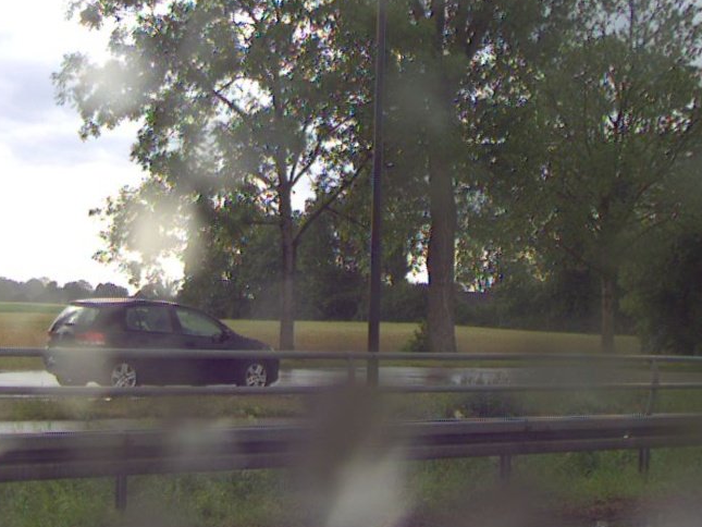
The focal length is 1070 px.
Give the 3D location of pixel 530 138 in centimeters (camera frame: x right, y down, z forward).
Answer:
(581, -394, 3738)

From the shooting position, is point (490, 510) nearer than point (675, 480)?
Yes

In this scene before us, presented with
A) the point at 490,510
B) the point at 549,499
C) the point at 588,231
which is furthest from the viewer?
the point at 588,231

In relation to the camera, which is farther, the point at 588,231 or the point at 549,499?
the point at 588,231

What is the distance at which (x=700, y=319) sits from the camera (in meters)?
43.9

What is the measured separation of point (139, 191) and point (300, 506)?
659 inches

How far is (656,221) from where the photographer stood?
144 feet

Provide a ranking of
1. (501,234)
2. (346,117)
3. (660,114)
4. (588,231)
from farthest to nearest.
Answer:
(660,114), (588,231), (501,234), (346,117)

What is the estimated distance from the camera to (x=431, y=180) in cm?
3282

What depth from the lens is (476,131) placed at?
33.3 m

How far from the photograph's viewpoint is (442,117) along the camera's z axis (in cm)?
2918

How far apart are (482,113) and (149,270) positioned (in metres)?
11.7

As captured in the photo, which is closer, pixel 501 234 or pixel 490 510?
pixel 490 510

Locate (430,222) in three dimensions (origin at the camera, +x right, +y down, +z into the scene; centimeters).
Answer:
(229, -117, 3359)

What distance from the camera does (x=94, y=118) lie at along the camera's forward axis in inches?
1056

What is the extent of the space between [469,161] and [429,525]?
21169 mm

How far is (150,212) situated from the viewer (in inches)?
996

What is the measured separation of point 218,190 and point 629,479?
628 inches

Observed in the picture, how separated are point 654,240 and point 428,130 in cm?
1378

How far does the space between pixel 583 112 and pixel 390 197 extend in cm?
686

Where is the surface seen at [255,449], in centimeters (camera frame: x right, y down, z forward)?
(-73, 136, 808)

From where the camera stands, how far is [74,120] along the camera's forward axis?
2638 cm

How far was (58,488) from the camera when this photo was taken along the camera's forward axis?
783cm
